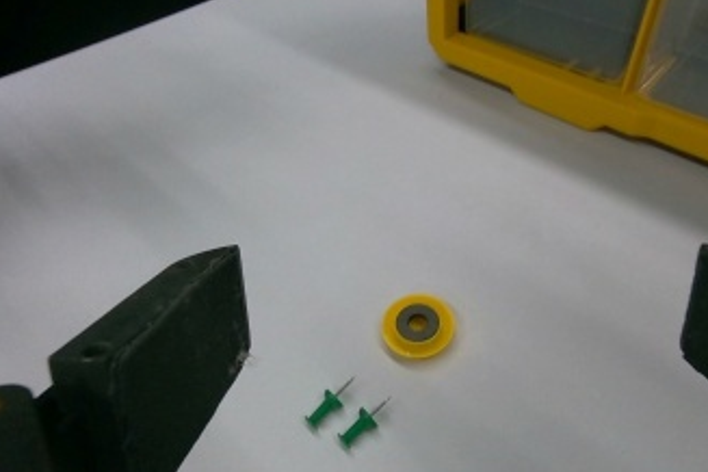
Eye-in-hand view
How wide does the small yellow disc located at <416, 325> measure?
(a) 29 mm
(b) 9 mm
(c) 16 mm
(a) 29 mm
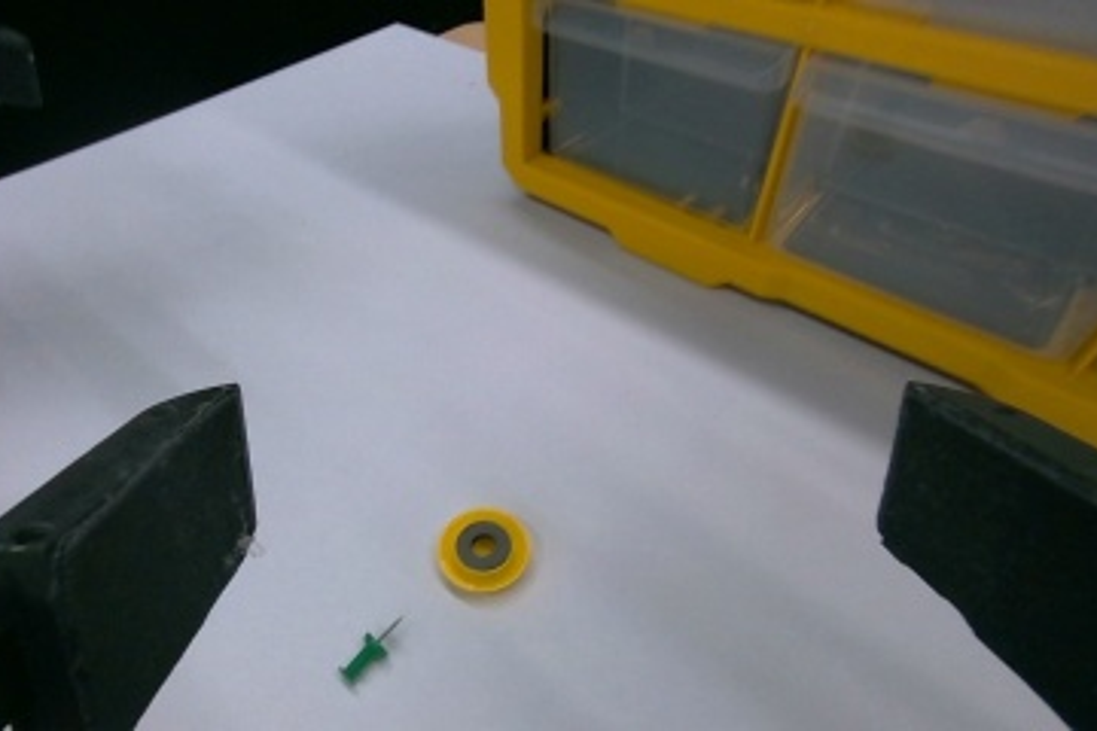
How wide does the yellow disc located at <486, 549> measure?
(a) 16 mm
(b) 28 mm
(b) 28 mm
